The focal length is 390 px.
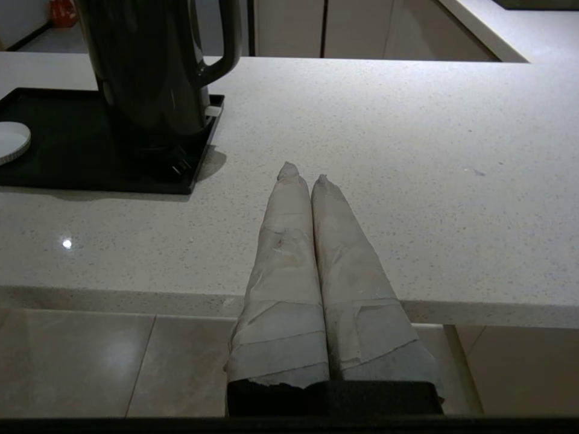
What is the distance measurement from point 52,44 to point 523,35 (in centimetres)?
327.4

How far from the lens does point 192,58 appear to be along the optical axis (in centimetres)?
45.1

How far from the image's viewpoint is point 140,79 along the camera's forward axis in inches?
17.14

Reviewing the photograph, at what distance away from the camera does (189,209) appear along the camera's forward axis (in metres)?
0.420

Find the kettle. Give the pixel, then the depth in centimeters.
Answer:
(148, 66), 42.9 centimeters

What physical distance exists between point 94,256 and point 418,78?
609mm

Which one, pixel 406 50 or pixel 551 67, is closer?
pixel 551 67

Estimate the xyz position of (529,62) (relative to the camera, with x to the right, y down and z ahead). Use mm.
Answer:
(474, -307, 772)

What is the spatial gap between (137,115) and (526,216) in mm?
472

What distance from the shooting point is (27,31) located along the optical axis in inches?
114.16

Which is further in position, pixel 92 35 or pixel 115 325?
pixel 115 325

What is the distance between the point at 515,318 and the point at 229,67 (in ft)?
1.358

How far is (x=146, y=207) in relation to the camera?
418mm

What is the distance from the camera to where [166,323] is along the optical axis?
122.5 cm

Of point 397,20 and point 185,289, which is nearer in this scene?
point 185,289

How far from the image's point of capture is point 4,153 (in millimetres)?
455

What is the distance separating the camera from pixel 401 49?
5.554 ft

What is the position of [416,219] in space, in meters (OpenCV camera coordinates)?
(0.139, 0.002, 0.431)
